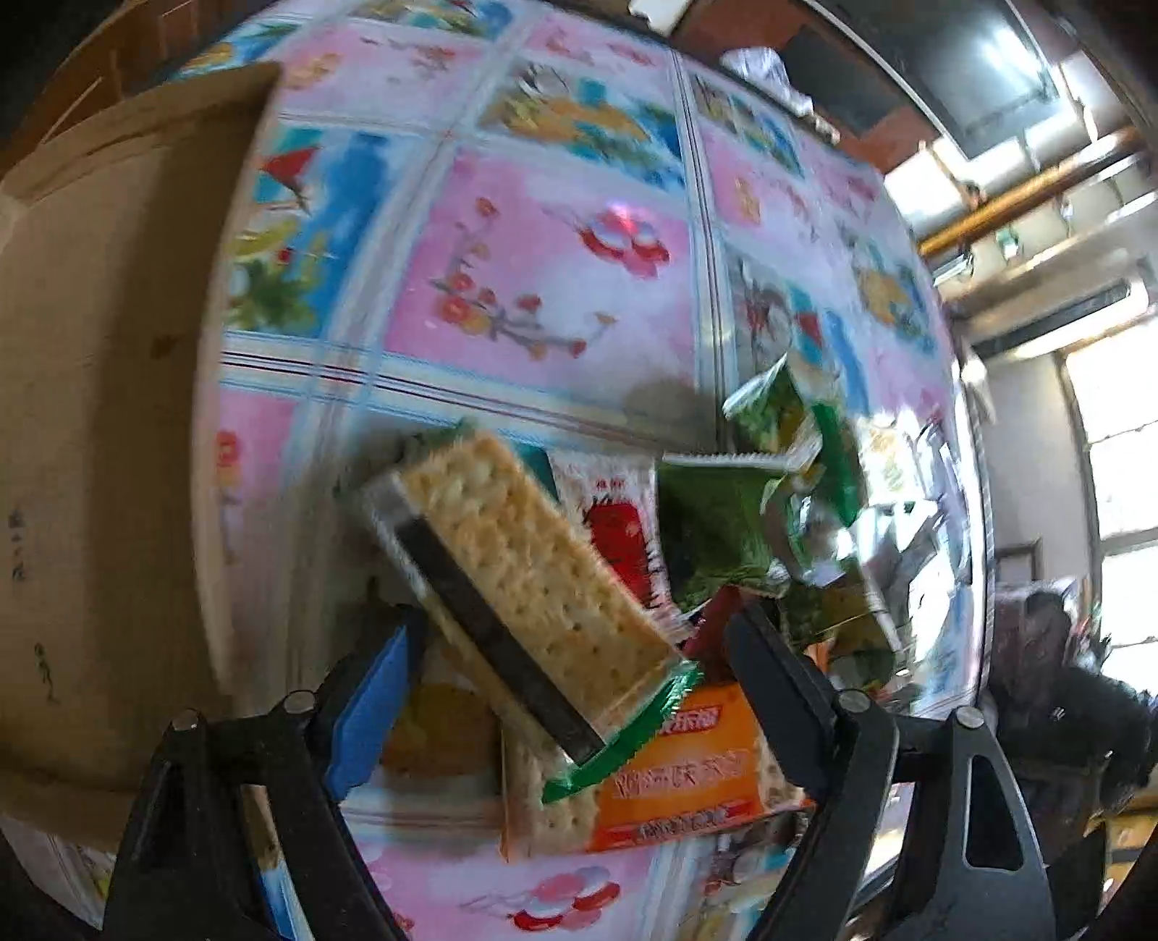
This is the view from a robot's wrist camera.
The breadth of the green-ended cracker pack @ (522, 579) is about 4.5cm.
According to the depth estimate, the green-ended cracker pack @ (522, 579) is 11.1cm from the camera.
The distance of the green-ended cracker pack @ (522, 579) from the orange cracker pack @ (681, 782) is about 8.7cm.
